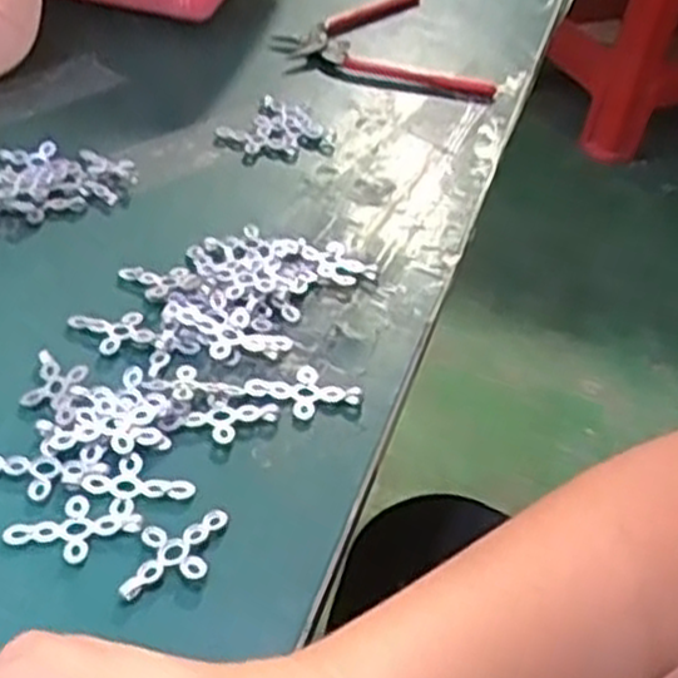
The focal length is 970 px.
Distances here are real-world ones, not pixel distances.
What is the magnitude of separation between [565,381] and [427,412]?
0.249 meters

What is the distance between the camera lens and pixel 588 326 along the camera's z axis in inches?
63.85

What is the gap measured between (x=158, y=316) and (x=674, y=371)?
1.275 metres

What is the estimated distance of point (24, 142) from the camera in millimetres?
533

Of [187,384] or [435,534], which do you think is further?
[435,534]

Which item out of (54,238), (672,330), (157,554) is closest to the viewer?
(157,554)

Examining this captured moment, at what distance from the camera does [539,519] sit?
0.307 metres

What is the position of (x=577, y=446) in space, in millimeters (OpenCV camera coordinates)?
(341, 155, 1396)

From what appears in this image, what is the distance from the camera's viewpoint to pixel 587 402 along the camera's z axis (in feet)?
4.829

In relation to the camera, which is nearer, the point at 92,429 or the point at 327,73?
the point at 92,429

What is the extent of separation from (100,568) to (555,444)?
1122mm

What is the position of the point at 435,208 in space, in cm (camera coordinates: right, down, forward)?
(5.2, -7.0, 52.6)

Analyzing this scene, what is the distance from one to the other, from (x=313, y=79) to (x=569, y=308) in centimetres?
109.7

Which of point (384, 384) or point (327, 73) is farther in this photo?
point (327, 73)

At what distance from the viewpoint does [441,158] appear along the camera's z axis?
0.560m

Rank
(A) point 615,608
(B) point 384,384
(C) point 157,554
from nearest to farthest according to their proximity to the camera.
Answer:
(A) point 615,608 < (C) point 157,554 < (B) point 384,384

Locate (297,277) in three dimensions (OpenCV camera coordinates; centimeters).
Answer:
(-2.0, -3.0, 46.6)

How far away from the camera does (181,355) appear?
0.425 metres

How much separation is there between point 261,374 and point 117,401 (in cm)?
6.4

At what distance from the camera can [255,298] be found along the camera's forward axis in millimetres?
450

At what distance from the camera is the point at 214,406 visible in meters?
0.403

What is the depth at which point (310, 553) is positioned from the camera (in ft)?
1.179

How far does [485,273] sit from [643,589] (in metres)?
1.357
